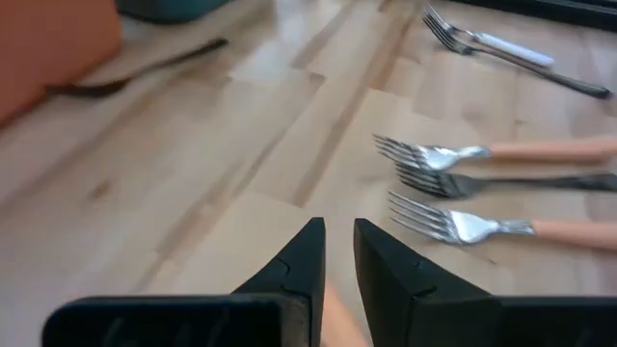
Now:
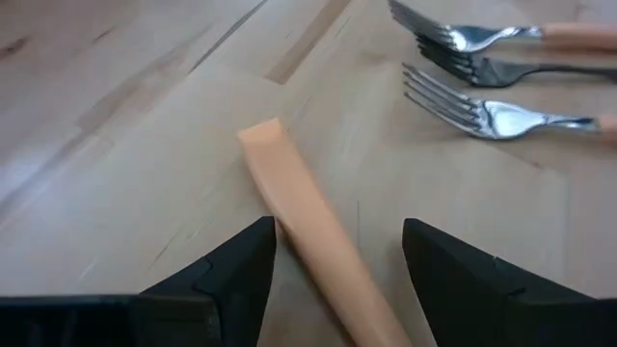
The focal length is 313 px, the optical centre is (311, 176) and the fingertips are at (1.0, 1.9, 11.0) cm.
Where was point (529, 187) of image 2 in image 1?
[489, 281]
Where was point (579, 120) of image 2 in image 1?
[522, 226]
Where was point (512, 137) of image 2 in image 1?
[473, 242]
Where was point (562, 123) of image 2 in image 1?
[511, 229]
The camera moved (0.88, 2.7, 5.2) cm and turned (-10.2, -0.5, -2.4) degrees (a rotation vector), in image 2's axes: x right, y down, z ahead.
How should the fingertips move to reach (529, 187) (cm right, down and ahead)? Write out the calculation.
Match in image 1: (489, 281)
Lens distortion: small
With the camera's turn undone = (489, 281) rotated by (10.2, 0.5, 2.4) degrees = (481, 229)
Parallax in x = 481 - 529 = -48 px
Pixels from centre = 481 - 311 = 170 px
Depth = (focal length * move right - pixels from centre * move ahead) / parallax = (313 * 0.88 - 170 * 5.2) / (-48) = (275.44 - 884) / (-48) = -608.56 / (-48) = 12.7 cm
Right of the camera ~ 9.0 cm
Down from the camera ~ 0.5 cm
From the fingertips = (right, down, depth) - fingertips = (9.0, 0.5, 12.7) - (1.0, 1.9, 11.0) = (8.0, -1.4, 1.7) cm
Between the fingers? no
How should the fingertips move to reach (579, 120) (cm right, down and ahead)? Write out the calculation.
Match in image 1: (522, 226)
Lens distortion: small
With the camera's turn undone = (522, 226) rotated by (10.2, 0.5, 2.4) degrees = (522, 179)
Parallax in y = 179 - 120 = 59 px
Pixels from centre = 179 - 176 = 3 px
Depth = (focal length * move down - pixels from centre * move ahead) / parallax = (313 * 2.7 - 3 * 5.2) / 59 = (845.1 - 15.6) / 59 = 829.5 / 59 = 14.1 cm
Right of the camera ~ 12.3 cm
Down from the camera ~ -2.6 cm
From the fingertips = (right, down, depth) - fingertips = (12.3, -2.6, 14.1) - (1.0, 1.9, 11.0) = (11.3, -4.5, 3.1) cm
Between the fingers? no
